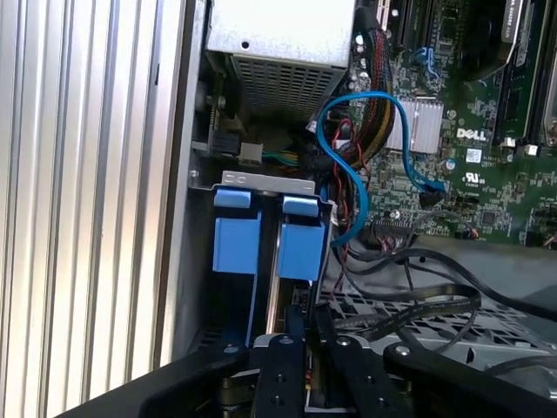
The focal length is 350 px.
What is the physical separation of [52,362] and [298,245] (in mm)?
291

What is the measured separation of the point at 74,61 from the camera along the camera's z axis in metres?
0.300

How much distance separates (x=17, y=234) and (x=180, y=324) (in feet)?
0.730

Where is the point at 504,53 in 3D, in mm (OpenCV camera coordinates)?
(153, -108, 231)

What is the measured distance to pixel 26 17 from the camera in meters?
0.296

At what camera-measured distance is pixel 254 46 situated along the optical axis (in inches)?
5.86

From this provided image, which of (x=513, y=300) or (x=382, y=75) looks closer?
(x=382, y=75)

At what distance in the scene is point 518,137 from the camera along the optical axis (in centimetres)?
27.6

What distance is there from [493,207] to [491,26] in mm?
151

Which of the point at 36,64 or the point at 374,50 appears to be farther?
the point at 36,64

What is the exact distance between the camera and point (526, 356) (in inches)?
8.88

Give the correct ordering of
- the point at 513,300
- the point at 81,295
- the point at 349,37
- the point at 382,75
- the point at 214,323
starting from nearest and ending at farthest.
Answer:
the point at 349,37 < the point at 382,75 < the point at 214,323 < the point at 513,300 < the point at 81,295

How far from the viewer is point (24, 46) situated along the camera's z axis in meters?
0.298

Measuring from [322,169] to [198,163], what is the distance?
4.09 inches

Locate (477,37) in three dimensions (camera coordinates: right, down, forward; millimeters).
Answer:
(149, -132, 255)

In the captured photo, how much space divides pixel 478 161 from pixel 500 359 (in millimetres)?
165

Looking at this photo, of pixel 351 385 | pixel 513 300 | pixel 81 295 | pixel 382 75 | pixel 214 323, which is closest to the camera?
pixel 351 385

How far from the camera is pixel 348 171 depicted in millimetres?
194

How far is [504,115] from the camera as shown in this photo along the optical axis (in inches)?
11.52

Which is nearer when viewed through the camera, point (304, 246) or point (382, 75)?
point (304, 246)

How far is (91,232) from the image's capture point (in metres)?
0.309

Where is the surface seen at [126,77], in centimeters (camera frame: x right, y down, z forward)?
(-13.4, -12.2, 30.4)

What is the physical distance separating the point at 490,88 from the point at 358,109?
12.9 cm
